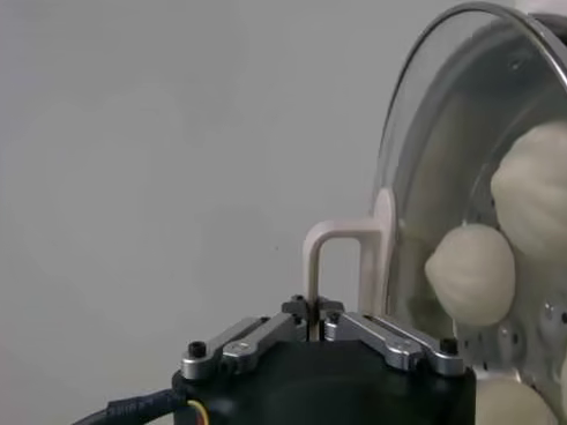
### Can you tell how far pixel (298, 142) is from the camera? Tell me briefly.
About 52.6 cm from the camera.

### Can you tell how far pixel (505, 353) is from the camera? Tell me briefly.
About 26.8 cm from the camera.

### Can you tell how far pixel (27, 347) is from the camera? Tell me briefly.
About 59.3 cm from the camera.

